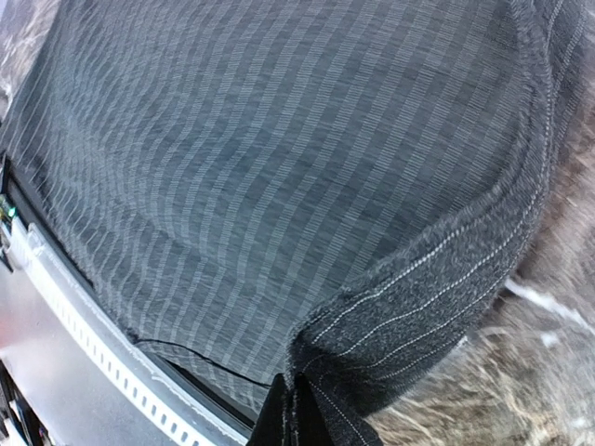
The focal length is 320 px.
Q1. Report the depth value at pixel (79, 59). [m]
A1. 0.192m

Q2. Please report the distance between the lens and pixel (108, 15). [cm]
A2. 17.5cm

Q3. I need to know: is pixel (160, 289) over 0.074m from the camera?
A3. yep

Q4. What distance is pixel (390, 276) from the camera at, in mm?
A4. 113mm

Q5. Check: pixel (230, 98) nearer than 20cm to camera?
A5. yep

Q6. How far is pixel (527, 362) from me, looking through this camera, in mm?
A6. 109mm

